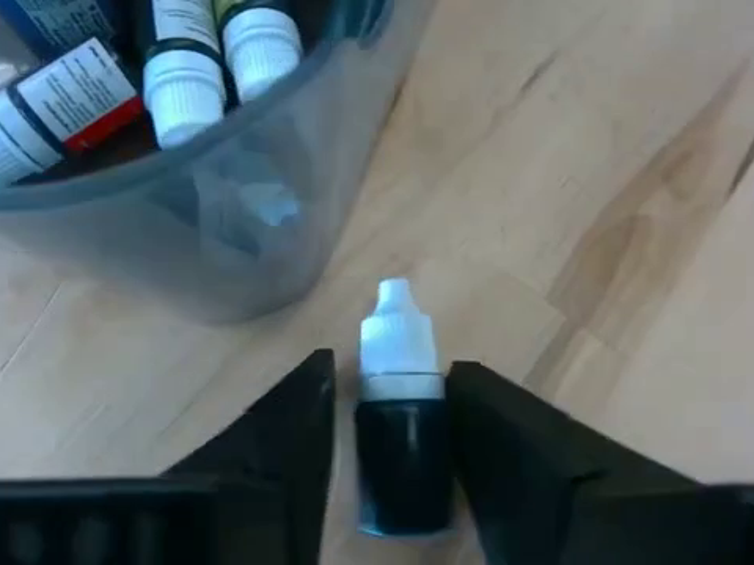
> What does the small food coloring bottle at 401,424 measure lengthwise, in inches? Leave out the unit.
2
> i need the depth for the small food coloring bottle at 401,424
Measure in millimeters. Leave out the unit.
96
